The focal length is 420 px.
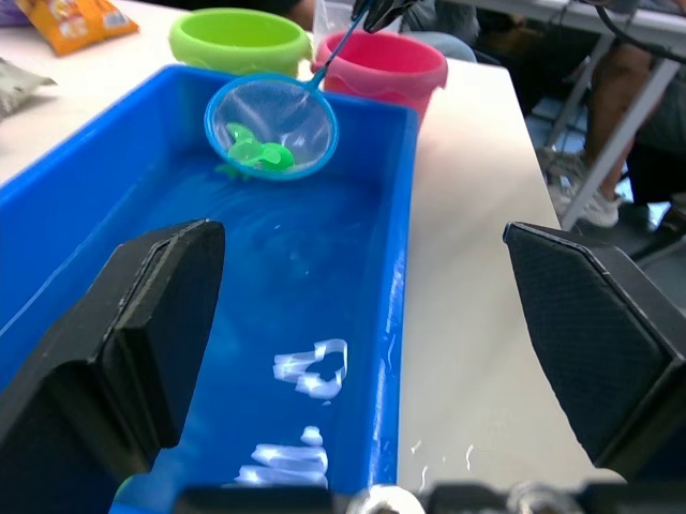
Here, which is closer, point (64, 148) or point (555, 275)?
point (555, 275)

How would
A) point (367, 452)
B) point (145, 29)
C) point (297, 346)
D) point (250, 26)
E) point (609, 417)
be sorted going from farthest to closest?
point (145, 29) > point (250, 26) > point (297, 346) > point (367, 452) > point (609, 417)

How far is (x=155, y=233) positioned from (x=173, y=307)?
17 millimetres

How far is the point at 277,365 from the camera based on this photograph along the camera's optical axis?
0.719ft

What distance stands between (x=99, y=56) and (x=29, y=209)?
0.409 meters

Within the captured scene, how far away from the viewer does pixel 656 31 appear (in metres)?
0.952

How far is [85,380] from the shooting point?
2.17 inches

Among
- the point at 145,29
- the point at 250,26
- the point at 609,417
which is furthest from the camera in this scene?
the point at 145,29

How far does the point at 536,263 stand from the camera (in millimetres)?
88

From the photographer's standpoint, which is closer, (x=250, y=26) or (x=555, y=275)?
(x=555, y=275)

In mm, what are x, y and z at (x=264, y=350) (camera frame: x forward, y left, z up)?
(225, 41, -51)

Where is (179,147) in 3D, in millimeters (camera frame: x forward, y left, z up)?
(338, 130, 87)

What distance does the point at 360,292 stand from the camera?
0.261 m

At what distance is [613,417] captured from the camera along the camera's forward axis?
6.5 cm

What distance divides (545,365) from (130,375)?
7.6 centimetres

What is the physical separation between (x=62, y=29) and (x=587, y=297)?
0.632 m

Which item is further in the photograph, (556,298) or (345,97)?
(345,97)

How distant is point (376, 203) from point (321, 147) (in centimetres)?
6.6

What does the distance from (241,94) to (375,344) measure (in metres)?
0.214

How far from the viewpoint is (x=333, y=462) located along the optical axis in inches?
7.39

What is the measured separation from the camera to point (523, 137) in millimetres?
504

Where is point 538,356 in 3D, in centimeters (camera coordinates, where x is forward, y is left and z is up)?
(8.7, -4.1, -2.1)

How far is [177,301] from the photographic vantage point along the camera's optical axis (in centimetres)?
6.7
